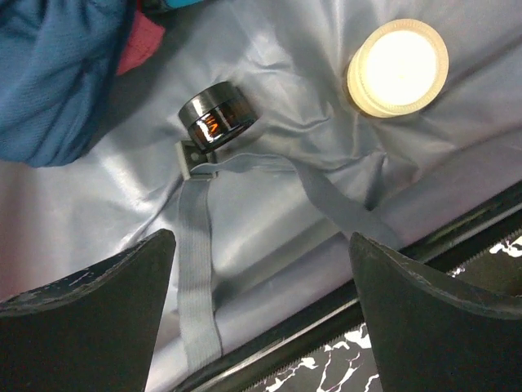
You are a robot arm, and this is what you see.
tool tip to the blue garment at pixel (62,46) along axis - 6.1 cm
side shift to align with the blue garment at pixel (62,46) - 8.7 cm left
